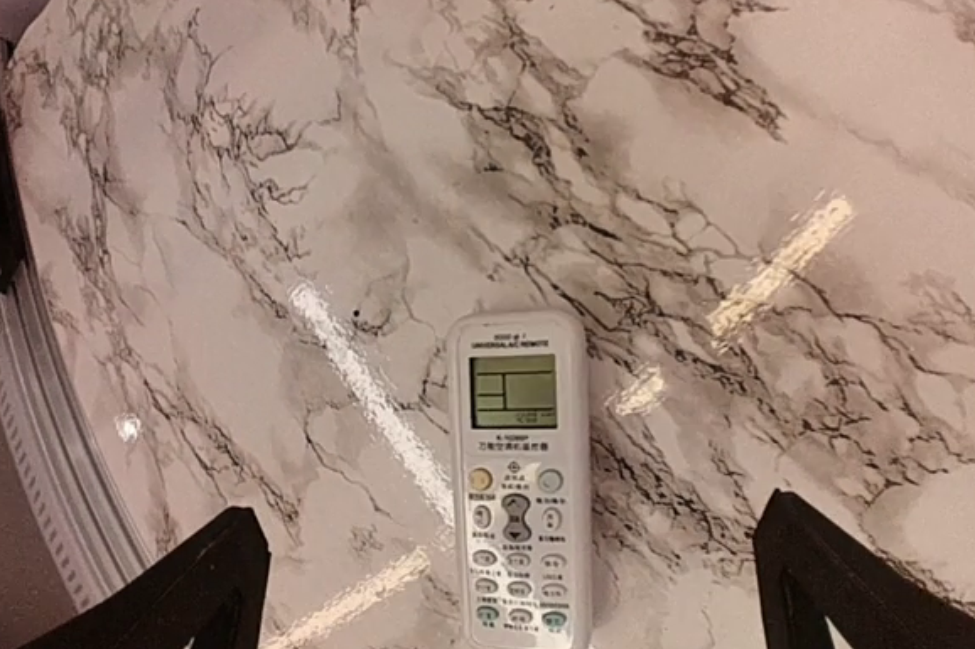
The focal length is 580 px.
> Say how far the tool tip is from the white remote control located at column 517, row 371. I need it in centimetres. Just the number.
10.2
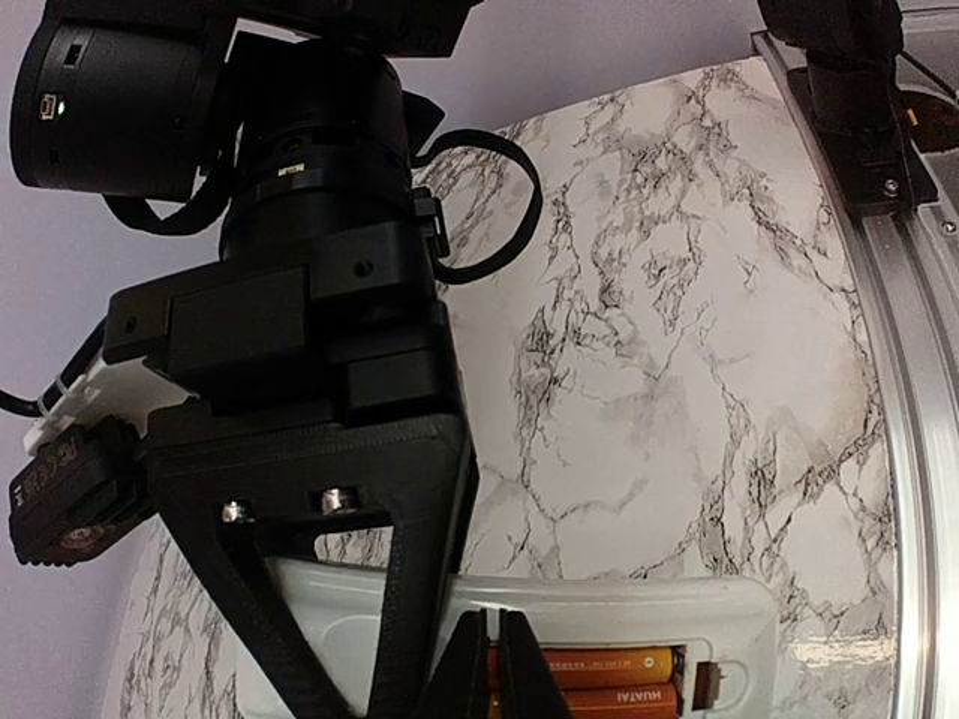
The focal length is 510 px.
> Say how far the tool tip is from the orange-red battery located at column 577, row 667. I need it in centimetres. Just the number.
2.1
